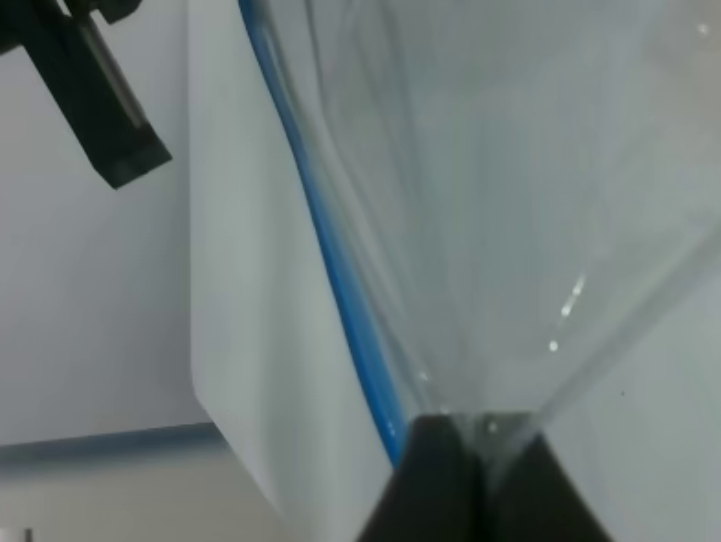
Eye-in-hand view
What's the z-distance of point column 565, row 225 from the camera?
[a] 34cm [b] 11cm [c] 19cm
[a] 34cm
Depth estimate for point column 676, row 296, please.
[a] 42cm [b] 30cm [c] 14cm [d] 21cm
[b] 30cm
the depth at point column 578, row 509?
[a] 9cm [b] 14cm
[a] 9cm
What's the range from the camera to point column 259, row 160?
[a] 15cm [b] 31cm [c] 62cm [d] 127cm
[c] 62cm
